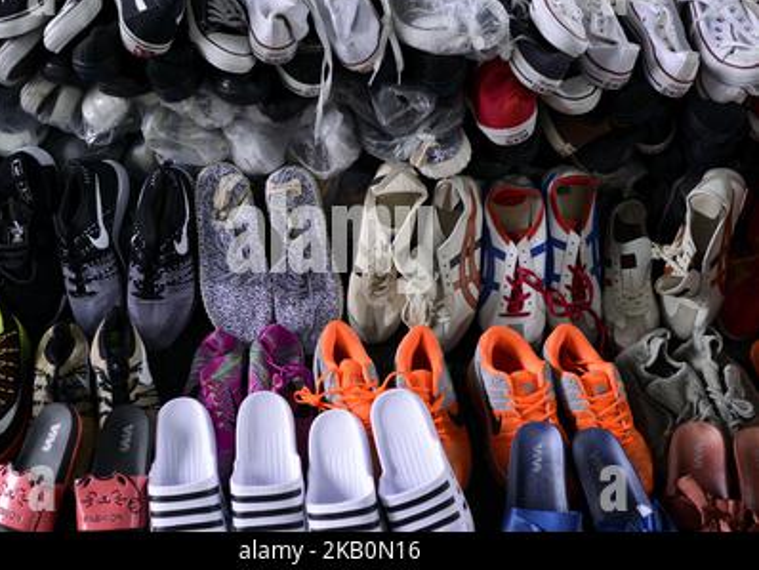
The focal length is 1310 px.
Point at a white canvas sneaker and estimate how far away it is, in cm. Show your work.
Pixel: (382, 252)
Endpoints: (367, 342), (399, 164)
Apparent span = sqrt((399 - 367)^2 + (342 - 164)^2) = 181 px
Real span: about 25.2 cm
Distance from the camera = focal length * real span / apparent span = 1310 * 25.2 / 181 = 182.4 cm
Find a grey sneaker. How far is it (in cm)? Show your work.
Pixel: (161, 260)
Endpoints: (157, 349), (164, 166)
Apparent span = sqrt((164 - 157)^2 + (349 - 166)^2) = 183 px
Real span: about 25.5 cm
Distance from the camera = focal length * real span / apparent span = 1310 * 25.5 / 183 = 182.5 cm
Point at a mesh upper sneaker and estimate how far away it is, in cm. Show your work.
Pixel: (23, 239)
Endpoints: (18, 151), (35, 338)
Apparent span = sqrt((35 - 18)^2 + (338 - 151)^2) = 188 px
Real span: about 26.1 cm
Distance from the camera = focal length * real span / apparent span = 1310 * 26.1 / 188 = 181.9 cm
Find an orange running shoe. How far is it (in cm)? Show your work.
Pixel: (595, 395)
Endpoints: (553, 330), (653, 485)
Apparent span = sqrt((653 - 553)^2 + (485 - 330)^2) = 184 px
Real span: about 24.2 cm
Distance from the camera = focal length * real span / apparent span = 1310 * 24.2 / 184 = 172.3 cm
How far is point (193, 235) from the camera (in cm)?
186.0
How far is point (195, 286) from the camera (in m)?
1.863
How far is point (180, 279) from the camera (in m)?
1.831
